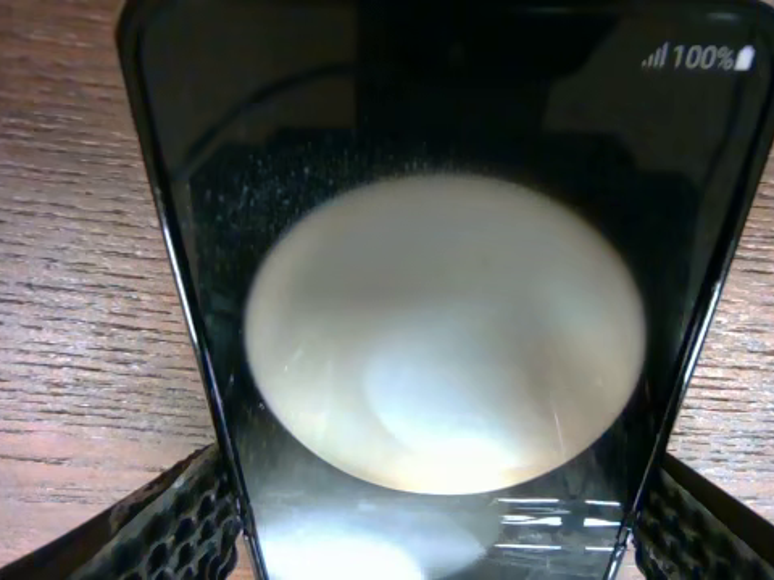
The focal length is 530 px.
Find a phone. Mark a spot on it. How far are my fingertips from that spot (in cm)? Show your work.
Where the fingertips would meet: at (442, 476), depth ≈ 9.5 cm
Phone: at (610, 102), depth ≈ 5.9 cm
Forward = object depth - fingertip depth = 5.9 - 9.5 = -3.6 cm
Right of the fingertips ≈ 1.9 cm
Down from the fingertips ≈ -5.5 cm
Straight-line distance = sqrt(forward^2 + right^2 + down^2) = sqrt((-3.6)^2 + 1.9^2 + (-5.5)^2) = 6.8 cm
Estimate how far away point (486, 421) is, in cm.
7.9
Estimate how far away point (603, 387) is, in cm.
7.7
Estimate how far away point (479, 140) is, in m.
0.06
